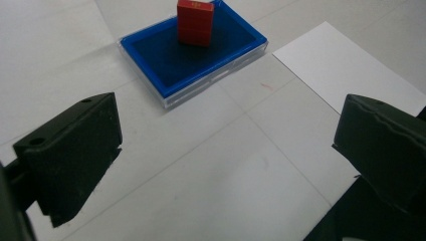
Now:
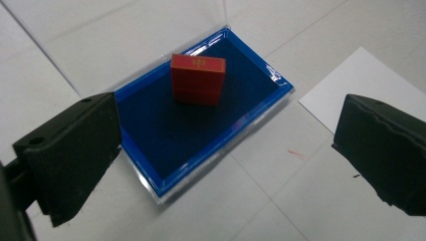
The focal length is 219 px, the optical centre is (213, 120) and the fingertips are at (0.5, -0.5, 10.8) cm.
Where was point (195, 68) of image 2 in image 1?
[193, 7]
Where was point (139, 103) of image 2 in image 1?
[152, 42]
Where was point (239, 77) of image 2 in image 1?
[227, 31]
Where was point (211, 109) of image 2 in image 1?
[204, 49]
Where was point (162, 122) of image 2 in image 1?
[168, 54]
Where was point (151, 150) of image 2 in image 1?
[159, 69]
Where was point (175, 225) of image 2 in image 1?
[173, 121]
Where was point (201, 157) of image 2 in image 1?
[195, 76]
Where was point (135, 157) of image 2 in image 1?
[147, 71]
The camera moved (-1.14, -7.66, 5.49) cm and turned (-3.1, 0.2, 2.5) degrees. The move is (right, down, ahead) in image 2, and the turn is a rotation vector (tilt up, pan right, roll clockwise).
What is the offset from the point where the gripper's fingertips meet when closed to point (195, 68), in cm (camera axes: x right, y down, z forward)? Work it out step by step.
Same point in image 1: (193, 7)
Lens distortion: small
Without the rotation = (193, 7) rotated by (3.1, -0.2, -2.5) degrees = (186, -7)
Parallax in y = -7 − 68 = -75 px
Pixels from centre = -7 − 120 = -127 px
Depth = (focal length × move down − pixels from centre × move ahead) ÷ parallax = (219 × (-7.66) − (-127) × 5.49) ÷ (-75) = (-1677.54 − (-697.23)) ÷ (-75) = -980.31 ÷ (-75) = 13.1 cm
Right of the camera = (x − centre x) × depth ÷ focal length = (195 − 213) × 13.1 ÷ 219 = -1.1 cm
Down from the camera = (y − centre y) × depth ÷ focal length = (68 − 120) × 13.1 ÷ 219 = -3.1 cm
From the fingertips = (right, down, depth) − fingertips = (-1.1, -3.1, 13.1) − (0.5, -0.5, 10.8) = (-1.6, -2.6, 2.3) cm
Between the fingers? no
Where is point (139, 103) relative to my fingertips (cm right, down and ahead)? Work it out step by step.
Same point in image 1: (152, 42)
Lens distortion: small
Without the rotation = (152, 42) rotated by (3.1, -0.2, -2.5) degrees = (146, 31)
Parallax in y = 31 − 103 = -72 px
Pixels from centre = 31 − 120 = -89 px
Depth = (focal length × move down − pixels from centre × move ahead) ÷ parallax = (219 × (-7.66) − (-89) × 5.49) ÷ (-72) = (-1677.54 − (-488.61)) ÷ (-72) = -1188.93 ÷ (-72) = 16.5 cm
Right of the camera = (x − centre x) × depth ÷ focal length = (139 − 213) × 16.5 ÷ 219 = -5.6 cm
Down from the camera = (y − centre y) × depth ÷ focal length = (103 − 120) × 16.5 ÷ 219 = -1.3 cm
From the fingertips = (right, down, depth) − fingertips = (-5.6, -1.3, 16.5) − (0.5, -0.5, 10.8) = (-6.1, -0.8, 5.7) cm
Between the fingers? no
